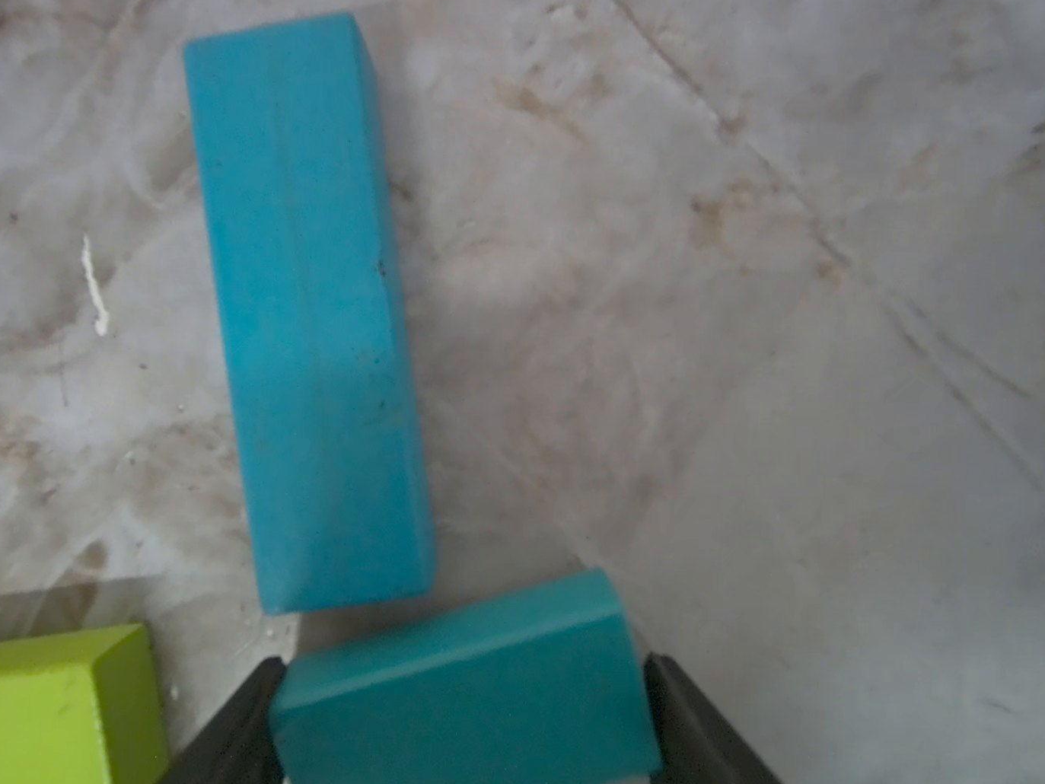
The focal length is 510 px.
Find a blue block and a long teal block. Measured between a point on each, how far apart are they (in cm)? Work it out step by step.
Blue block: at (284, 102), depth ≈ 8.2 cm
Long teal block: at (476, 714), depth ≈ 8.2 cm
Gap in the image plane ≈ 9.7 cm
Depth gap = 8.2 − 8.2 = 0.0 cm
Total distance = √(gap in the image plane² + depth gap²) = √(9.7² + 0.0²) = 9.7 cm
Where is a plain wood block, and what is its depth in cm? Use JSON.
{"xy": [0, 746], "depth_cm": 8.8}
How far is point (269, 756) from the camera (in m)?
0.084
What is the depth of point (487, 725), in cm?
8.2
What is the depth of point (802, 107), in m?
0.092
